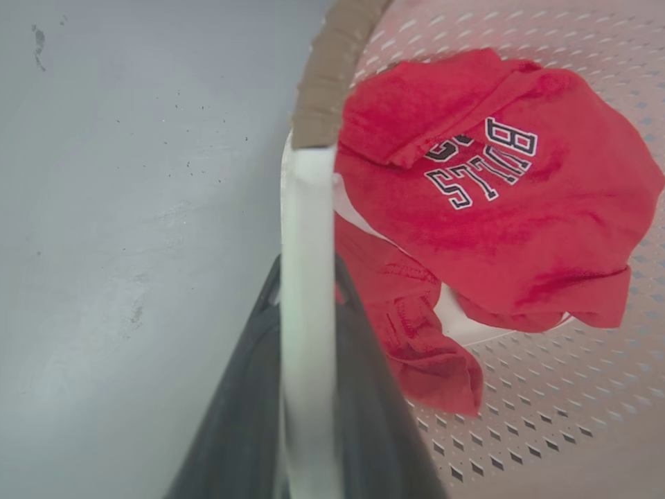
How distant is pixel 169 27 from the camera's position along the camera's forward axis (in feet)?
0.705

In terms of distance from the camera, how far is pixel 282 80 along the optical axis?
0.766ft

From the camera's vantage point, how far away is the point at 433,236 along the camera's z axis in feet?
0.625

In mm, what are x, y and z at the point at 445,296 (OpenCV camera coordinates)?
(88, 36, 269)

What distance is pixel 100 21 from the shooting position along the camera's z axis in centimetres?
20.5

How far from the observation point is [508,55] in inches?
7.43

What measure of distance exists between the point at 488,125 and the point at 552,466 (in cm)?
19.7

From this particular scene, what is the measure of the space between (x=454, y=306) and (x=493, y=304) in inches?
2.84

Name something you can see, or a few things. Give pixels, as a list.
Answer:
- white handle [307, 208]

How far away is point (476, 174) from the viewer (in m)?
0.179

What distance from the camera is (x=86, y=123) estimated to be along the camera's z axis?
213 mm

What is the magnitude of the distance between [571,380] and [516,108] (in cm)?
19.8

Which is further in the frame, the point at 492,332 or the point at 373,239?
the point at 492,332

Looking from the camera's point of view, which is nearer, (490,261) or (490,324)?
(490,261)

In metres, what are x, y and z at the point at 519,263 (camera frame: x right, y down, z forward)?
(0.106, 0.008, 0.198)

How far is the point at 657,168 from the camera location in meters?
0.210

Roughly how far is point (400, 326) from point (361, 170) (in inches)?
4.46
